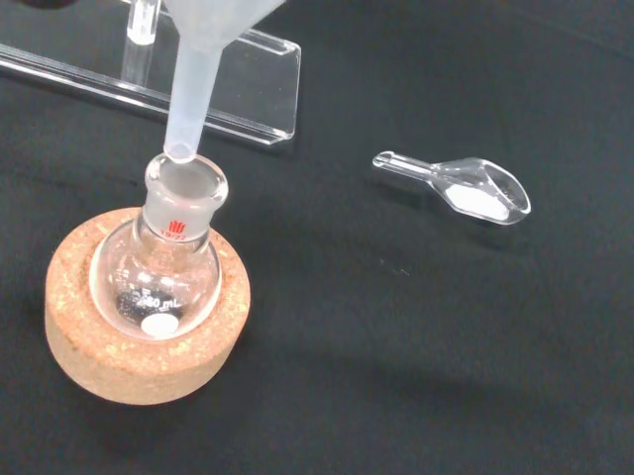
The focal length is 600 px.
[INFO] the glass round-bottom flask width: 0.04 m
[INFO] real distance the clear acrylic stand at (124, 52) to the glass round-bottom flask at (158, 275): 0.19 m
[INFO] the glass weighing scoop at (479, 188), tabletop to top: 0.03 m
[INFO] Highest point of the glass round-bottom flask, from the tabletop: 0.09 m
